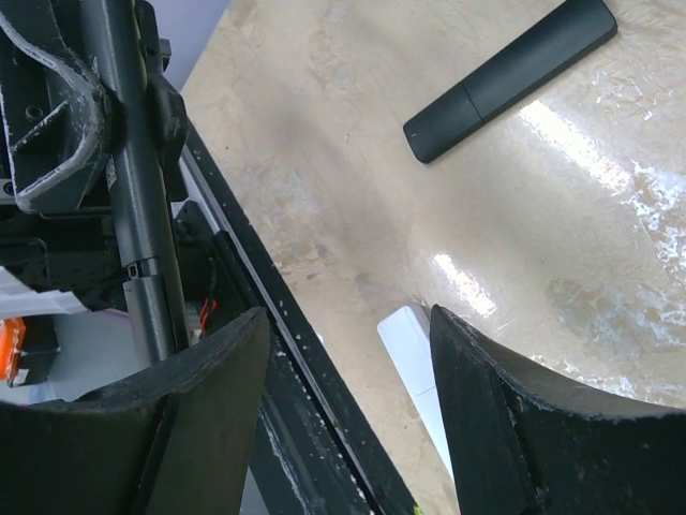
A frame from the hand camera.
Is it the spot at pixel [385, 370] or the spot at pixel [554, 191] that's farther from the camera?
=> the spot at pixel [385, 370]
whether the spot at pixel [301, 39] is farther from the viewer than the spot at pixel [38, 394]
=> no
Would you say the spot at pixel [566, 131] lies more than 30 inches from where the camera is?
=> no
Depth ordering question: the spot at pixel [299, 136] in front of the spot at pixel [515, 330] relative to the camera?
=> no
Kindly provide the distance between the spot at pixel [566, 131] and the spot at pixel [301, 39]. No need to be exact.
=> around 11 inches
